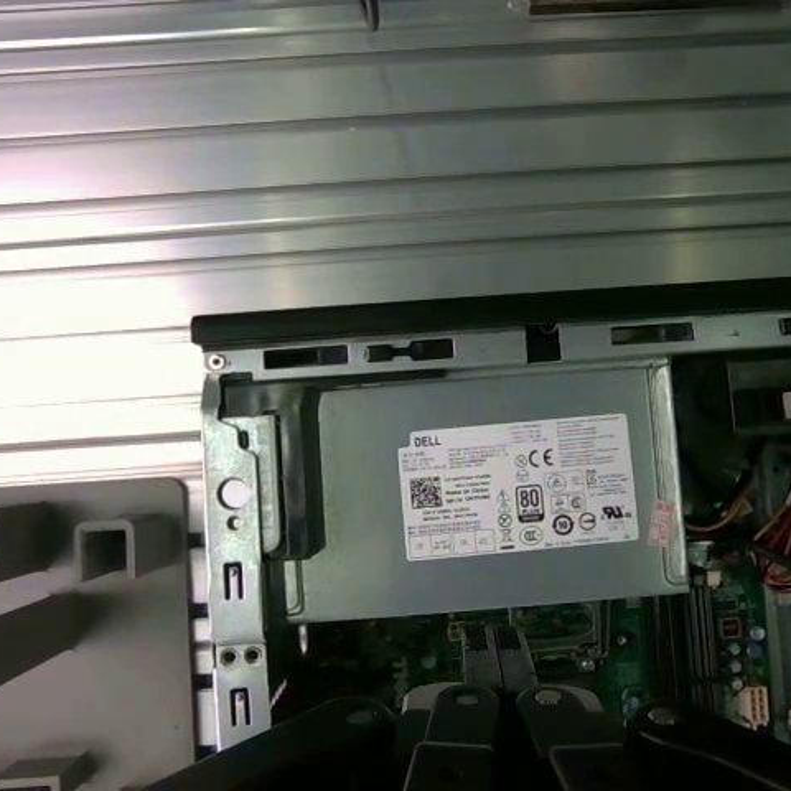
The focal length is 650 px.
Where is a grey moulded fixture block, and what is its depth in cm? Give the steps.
Position in the image: (131, 544)
Endpoints: (74, 551), (171, 544)
Size in the image = √((171 − 74)² + (551 − 544)²) = 97 px
Actual size ≈ 4.8 cm
Depth = focal length × actual size / size in the image = 650 × 4.8 / 97 = 32.2 cm
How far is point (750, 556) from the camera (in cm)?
34.7
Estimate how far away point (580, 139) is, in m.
0.388
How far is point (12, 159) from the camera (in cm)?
38.1
